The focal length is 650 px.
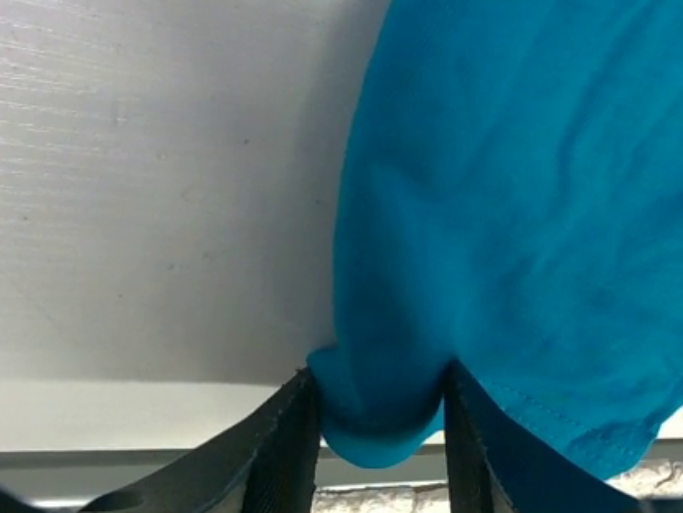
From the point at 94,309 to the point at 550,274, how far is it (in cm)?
8.6

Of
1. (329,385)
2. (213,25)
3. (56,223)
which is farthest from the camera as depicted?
(329,385)

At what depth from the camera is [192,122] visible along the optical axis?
0.096 meters

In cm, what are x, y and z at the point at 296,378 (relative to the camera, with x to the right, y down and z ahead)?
(-0.9, 2.5, 13.4)

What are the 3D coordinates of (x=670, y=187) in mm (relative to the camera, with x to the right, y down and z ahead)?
(59, -13, 111)

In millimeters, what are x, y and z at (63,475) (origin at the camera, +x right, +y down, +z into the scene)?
(-69, 55, 164)

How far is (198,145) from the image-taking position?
99 millimetres

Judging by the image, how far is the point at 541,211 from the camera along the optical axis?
112mm

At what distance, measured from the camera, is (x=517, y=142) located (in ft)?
0.331

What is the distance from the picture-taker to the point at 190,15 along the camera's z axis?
85 millimetres

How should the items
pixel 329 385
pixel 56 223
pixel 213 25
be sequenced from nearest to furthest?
pixel 213 25 → pixel 56 223 → pixel 329 385

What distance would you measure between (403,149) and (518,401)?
0.079 m

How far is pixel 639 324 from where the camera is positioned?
13.7 centimetres

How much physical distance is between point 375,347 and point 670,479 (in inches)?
6.14

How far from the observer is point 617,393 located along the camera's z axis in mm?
153

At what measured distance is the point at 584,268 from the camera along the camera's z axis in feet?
0.406

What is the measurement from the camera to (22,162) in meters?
0.098

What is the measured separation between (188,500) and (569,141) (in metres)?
0.077

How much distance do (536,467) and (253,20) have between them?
7.0 centimetres

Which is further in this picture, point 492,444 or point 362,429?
point 362,429

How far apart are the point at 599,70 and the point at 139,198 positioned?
7.3cm

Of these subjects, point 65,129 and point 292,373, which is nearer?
point 65,129

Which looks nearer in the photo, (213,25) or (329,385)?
(213,25)
